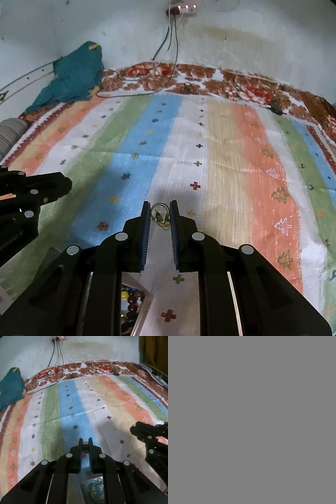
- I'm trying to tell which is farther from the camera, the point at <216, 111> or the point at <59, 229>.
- The point at <216, 111>
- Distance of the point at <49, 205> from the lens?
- 0.255 m
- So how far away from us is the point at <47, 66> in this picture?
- 0.730 m
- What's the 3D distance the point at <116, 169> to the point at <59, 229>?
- 0.177 m
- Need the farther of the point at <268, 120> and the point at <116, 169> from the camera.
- The point at <268, 120>
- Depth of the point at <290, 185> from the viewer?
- 0.295 m
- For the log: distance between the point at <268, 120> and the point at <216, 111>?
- 0.211 m
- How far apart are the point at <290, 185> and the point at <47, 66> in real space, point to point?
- 1.483 m
